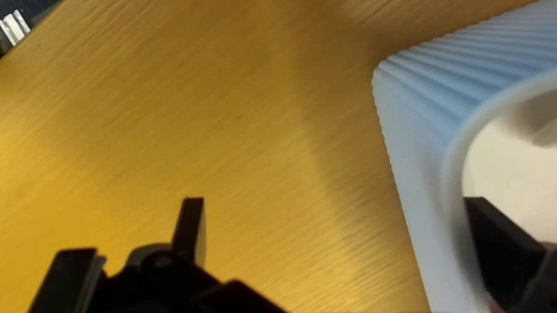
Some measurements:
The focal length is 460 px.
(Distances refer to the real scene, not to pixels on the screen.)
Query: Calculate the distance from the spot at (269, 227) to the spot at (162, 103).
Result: Approx. 11.0 cm.
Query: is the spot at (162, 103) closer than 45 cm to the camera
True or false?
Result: True.
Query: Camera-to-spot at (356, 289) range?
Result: Approx. 33.0 cm.
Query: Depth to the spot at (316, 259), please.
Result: Approx. 32.4 cm.
